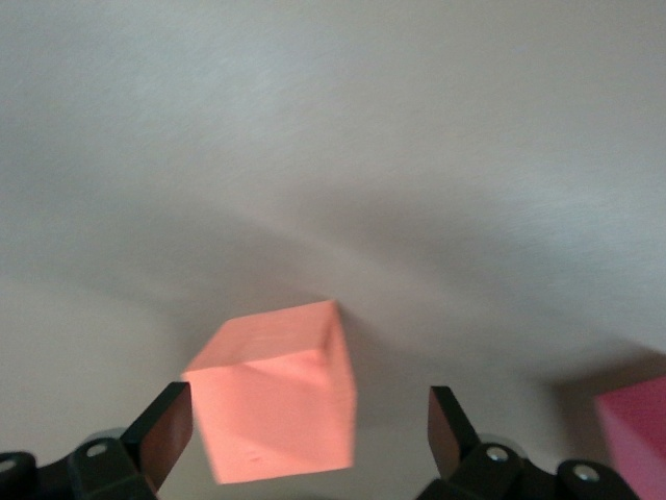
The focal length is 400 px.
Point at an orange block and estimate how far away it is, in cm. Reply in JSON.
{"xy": [272, 380], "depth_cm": 17.1}
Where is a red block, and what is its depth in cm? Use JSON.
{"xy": [632, 411], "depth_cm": 21.2}
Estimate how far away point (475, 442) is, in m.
0.12
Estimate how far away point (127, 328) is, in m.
0.23
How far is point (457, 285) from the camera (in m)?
0.22
